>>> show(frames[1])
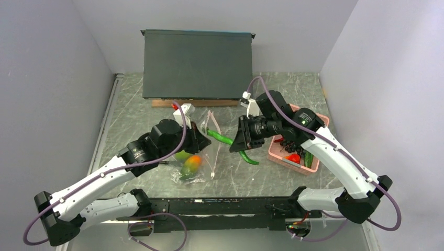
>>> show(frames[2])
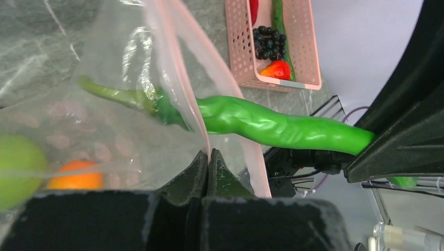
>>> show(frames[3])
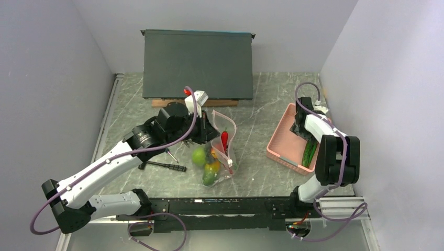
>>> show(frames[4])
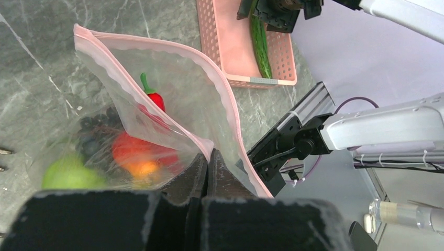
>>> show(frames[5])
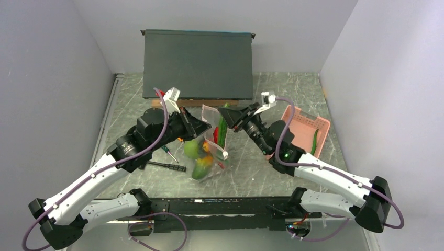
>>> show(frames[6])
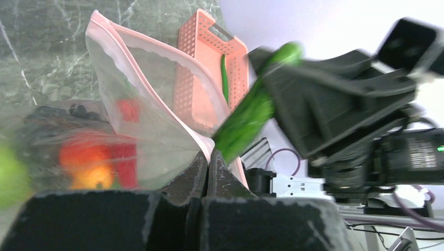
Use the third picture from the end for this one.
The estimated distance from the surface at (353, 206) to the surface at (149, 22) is 77.0 cm.
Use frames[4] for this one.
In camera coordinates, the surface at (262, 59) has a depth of 57.0 cm.
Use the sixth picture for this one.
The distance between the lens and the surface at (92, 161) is 32.1 cm.
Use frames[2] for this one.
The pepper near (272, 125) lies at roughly 13.0 cm from the camera.
